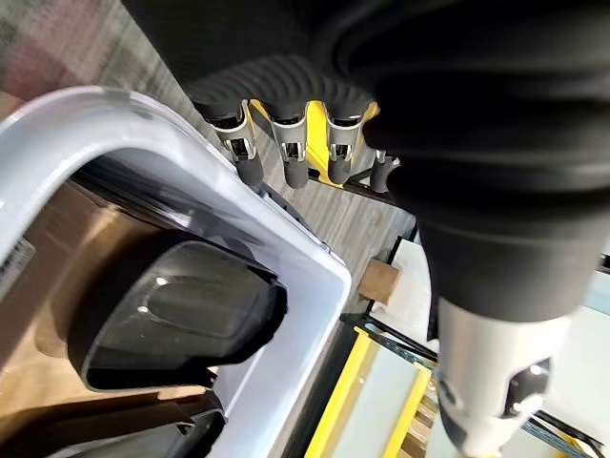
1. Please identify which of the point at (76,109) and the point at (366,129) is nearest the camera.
point at (366,129)
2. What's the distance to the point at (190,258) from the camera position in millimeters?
269
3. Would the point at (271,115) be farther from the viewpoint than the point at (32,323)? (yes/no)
No.
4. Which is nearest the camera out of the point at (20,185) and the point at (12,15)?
point at (20,185)
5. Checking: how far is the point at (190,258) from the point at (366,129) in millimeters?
238
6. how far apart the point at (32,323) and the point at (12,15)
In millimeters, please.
516
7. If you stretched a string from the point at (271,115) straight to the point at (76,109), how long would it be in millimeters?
89
